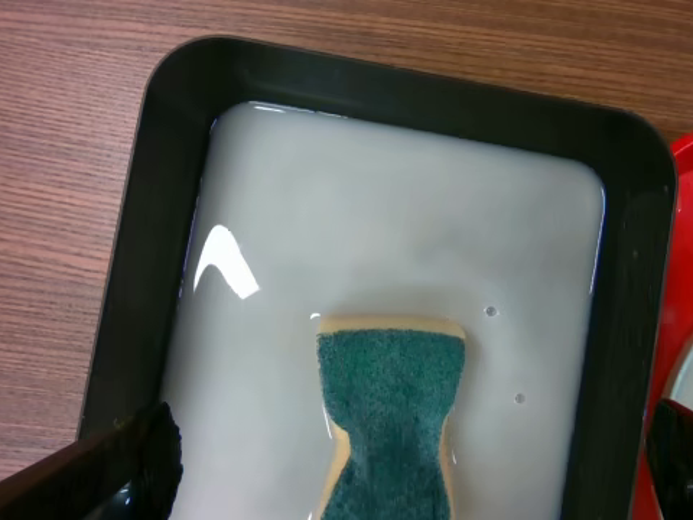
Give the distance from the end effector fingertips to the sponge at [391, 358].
That's about 7.4 cm.
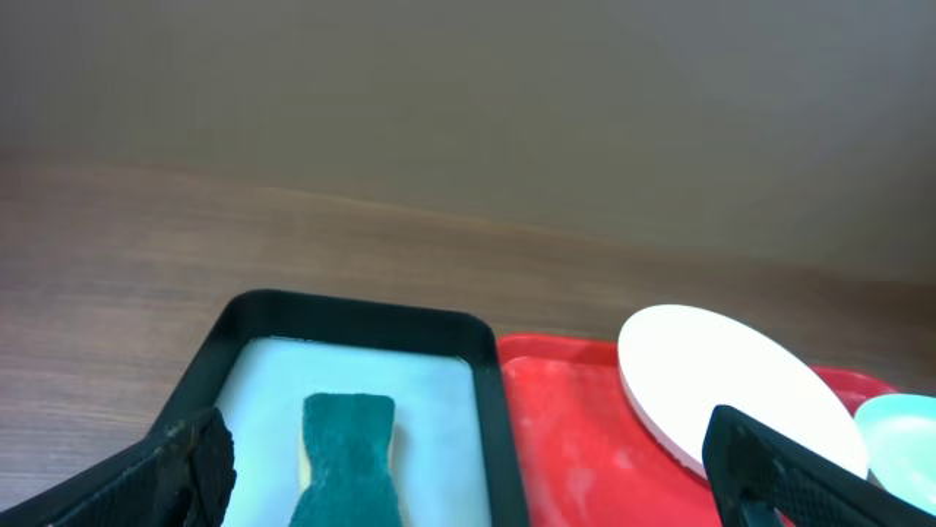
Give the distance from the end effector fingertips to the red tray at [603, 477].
That's about 25.0 cm.
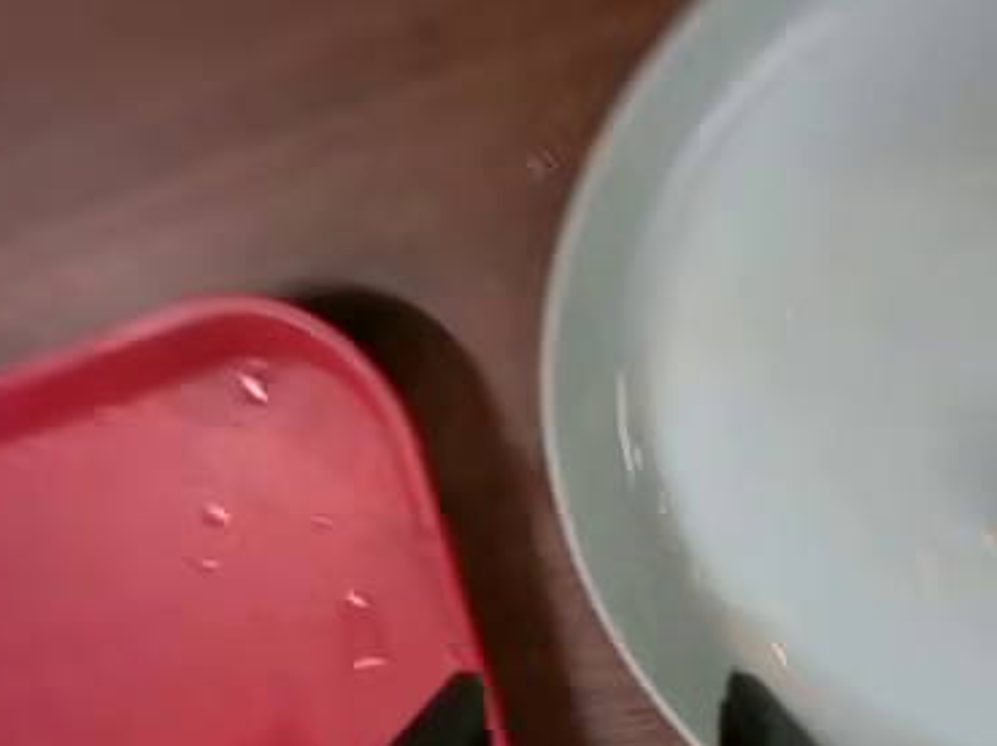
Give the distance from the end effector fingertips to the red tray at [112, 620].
That's about 18.9 cm.
